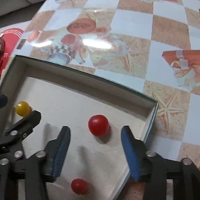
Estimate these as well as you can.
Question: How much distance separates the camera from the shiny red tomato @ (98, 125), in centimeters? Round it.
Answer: 13

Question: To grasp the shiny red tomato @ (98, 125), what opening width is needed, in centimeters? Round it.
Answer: 2

